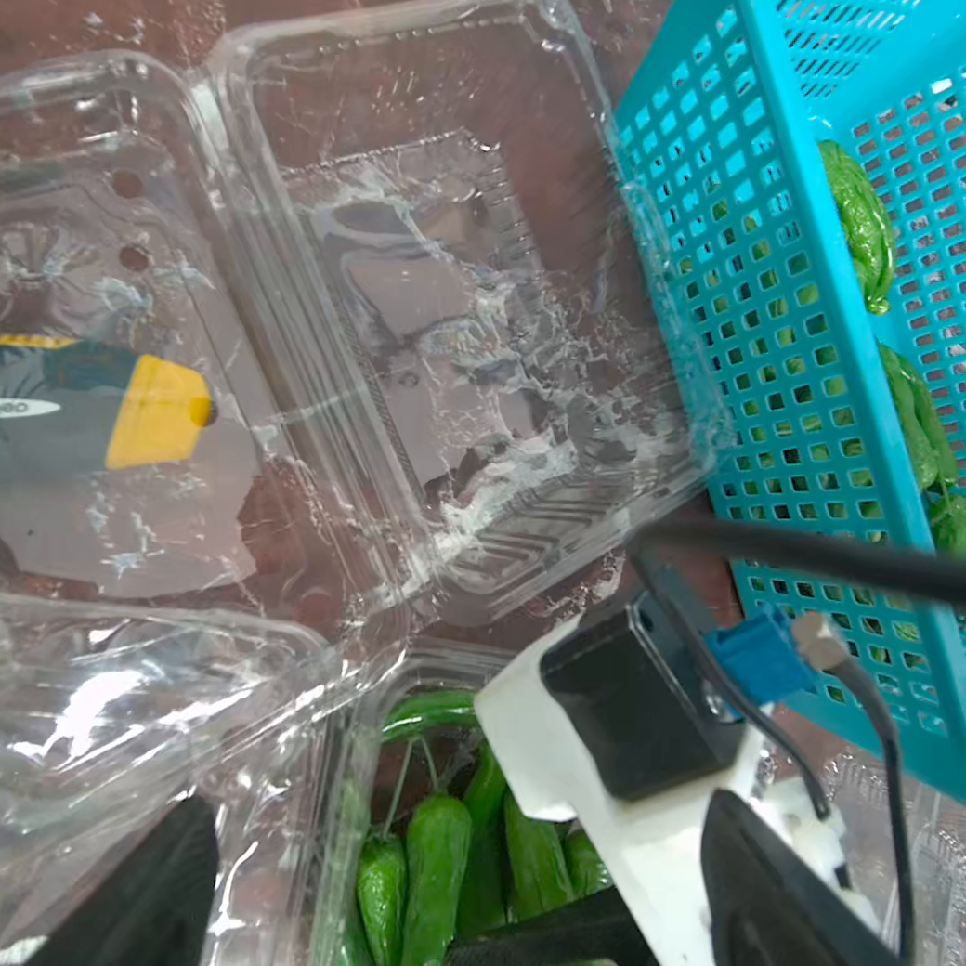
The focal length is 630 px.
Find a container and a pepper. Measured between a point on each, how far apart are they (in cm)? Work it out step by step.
Container: pixel (417, 121), depth ≈ 26.2 cm
Pepper: pixel (380, 891), depth ≈ 20.2 cm
Gap in the image plane ≈ 26.4 cm
Depth gap = 26.2 - 20.2 = 6.0 cm
Total distance = sqrt(gap in the image plane^2 + depth gap^2) = sqrt(26.4^2 + 6.0^2) = 27.1 cm
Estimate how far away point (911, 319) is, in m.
0.38
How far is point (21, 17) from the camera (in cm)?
19.9
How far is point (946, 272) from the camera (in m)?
0.36
